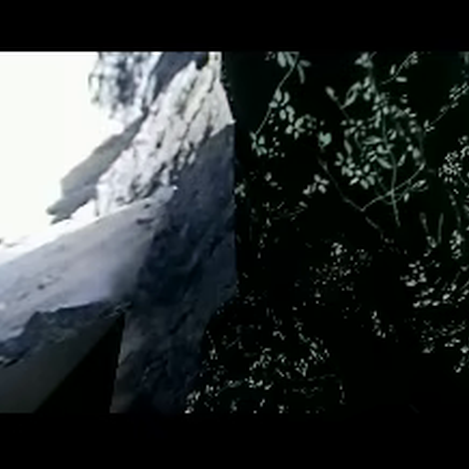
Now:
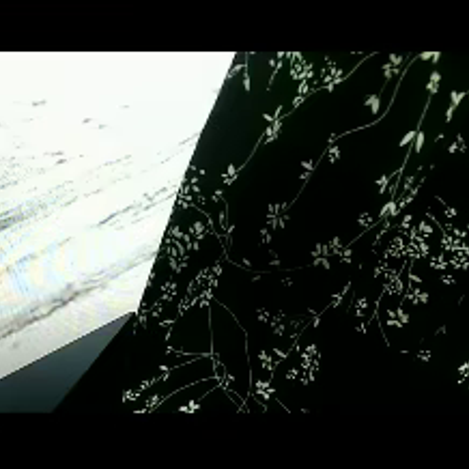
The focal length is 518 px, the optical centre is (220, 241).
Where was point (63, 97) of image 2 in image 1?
out of view
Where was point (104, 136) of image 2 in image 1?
out of view
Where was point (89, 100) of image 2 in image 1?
out of view
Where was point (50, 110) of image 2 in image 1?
out of view
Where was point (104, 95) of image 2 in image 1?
out of view
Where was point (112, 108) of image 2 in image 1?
out of view
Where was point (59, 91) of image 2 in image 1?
out of view
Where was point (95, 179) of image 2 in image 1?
out of view
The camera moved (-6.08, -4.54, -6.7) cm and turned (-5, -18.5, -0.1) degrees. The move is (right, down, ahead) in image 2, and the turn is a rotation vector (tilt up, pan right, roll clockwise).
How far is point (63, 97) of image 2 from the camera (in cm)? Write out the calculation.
Match in image 1: out of view, so can't triangulate
Depth by eye: about 15.8 cm
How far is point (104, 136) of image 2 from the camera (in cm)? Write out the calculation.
Match in image 1: out of view, so can't triangulate
Depth by eye: about 16.8 cm
